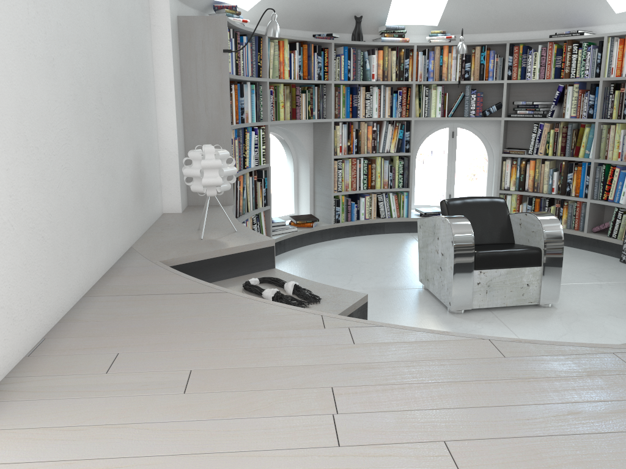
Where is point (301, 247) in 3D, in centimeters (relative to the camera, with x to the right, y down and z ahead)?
(-12, 30, 553)

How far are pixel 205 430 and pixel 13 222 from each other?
0.87m

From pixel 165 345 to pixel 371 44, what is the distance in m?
4.55

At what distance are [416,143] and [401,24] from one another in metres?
1.31

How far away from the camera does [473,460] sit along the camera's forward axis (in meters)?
1.18

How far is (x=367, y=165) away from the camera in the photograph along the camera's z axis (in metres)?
5.87

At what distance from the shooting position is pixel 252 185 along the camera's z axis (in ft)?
15.7

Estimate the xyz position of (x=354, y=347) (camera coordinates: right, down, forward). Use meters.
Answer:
(0.13, 0.41, 1.73)

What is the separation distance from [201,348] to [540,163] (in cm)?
481

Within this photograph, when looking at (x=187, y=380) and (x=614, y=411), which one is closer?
(x=614, y=411)

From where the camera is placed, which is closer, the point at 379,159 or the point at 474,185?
the point at 379,159

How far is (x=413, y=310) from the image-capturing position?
3.86 metres

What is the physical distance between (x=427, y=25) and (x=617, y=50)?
1.87 meters

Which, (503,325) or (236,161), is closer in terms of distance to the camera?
(503,325)

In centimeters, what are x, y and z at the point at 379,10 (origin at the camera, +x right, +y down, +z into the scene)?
(69, -214, 556)

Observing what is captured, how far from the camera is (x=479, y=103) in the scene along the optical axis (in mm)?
5734

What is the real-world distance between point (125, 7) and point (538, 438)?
2.81 meters

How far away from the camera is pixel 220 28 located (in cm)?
384

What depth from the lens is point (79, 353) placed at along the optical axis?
1.70 metres

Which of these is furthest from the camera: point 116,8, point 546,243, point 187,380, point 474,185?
point 474,185

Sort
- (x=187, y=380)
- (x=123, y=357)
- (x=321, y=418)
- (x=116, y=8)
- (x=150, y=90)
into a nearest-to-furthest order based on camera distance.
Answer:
(x=321, y=418), (x=187, y=380), (x=123, y=357), (x=116, y=8), (x=150, y=90)

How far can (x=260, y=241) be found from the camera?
3040 mm

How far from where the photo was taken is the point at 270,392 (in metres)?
1.46
